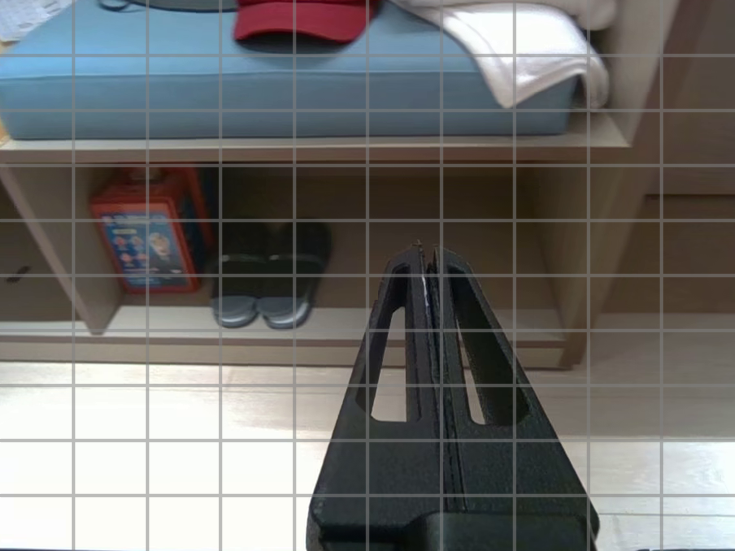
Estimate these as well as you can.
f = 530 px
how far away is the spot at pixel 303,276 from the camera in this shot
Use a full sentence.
From the lens, the spot at pixel 303,276 is about 95.4cm away.
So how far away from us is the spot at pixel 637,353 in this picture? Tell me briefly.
The spot at pixel 637,353 is at a depth of 92.2cm.
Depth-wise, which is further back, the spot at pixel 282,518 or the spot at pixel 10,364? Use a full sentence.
Of the spot at pixel 282,518 and the spot at pixel 10,364, the one farther from the camera is the spot at pixel 10,364.
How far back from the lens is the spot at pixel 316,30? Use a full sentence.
Looking through the camera, the spot at pixel 316,30 is about 61.6cm away.
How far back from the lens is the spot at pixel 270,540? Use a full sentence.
Along the camera's viewing axis, the spot at pixel 270,540 is 71.9cm out.
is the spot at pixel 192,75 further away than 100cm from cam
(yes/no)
no
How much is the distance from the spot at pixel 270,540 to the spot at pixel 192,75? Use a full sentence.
The real-world distance between the spot at pixel 270,540 and the spot at pixel 192,75 is approximately 60.9cm.
